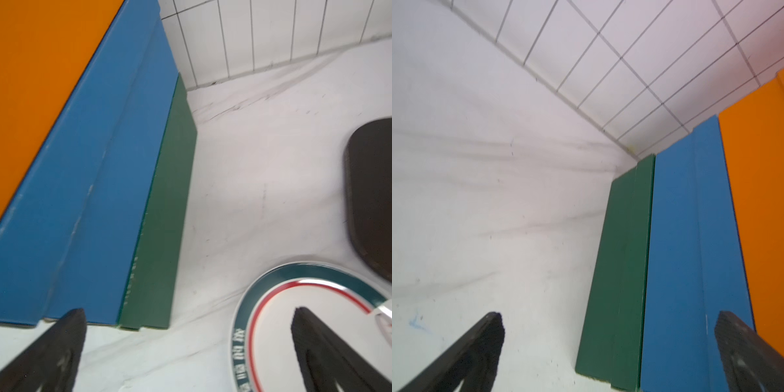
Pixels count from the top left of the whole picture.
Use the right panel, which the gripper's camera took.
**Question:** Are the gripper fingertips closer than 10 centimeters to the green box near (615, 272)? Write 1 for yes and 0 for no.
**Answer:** 0

